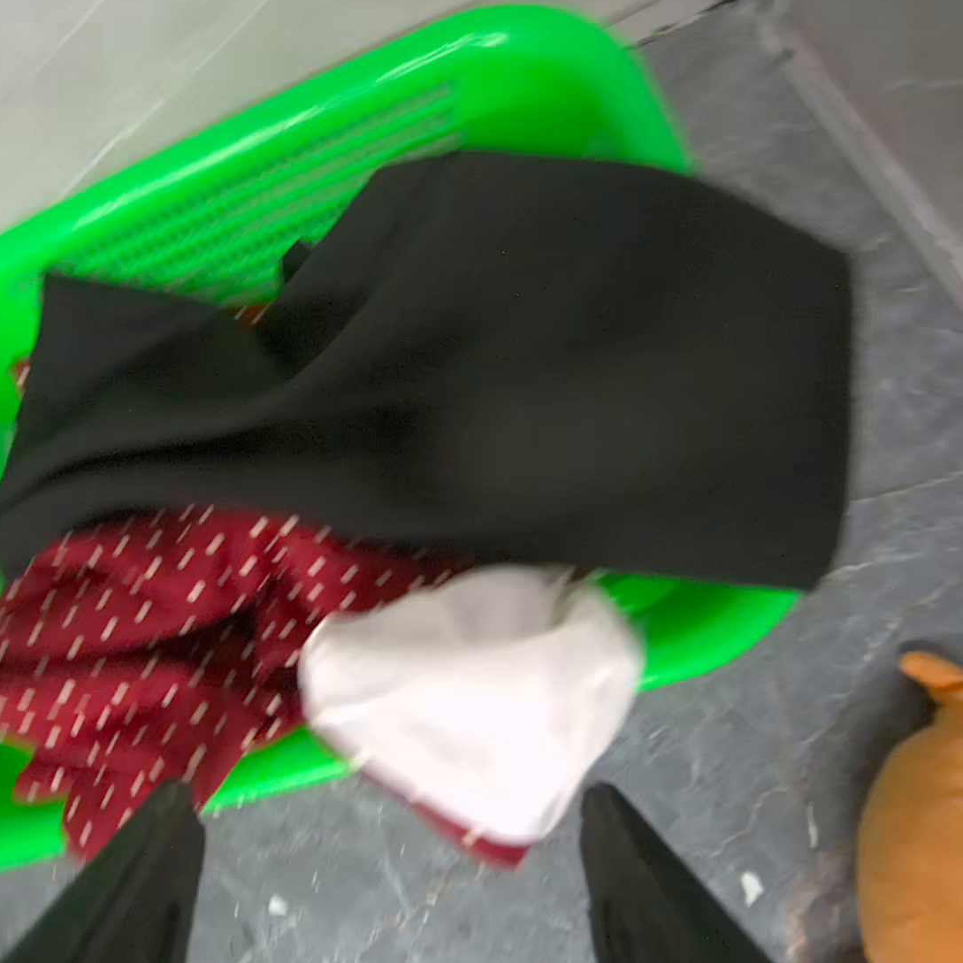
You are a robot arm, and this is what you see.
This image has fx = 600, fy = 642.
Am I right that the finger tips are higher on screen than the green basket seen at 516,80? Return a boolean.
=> false
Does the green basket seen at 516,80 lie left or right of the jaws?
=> right
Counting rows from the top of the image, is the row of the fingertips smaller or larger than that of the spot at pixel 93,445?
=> larger
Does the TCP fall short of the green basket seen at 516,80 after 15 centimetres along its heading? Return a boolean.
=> true
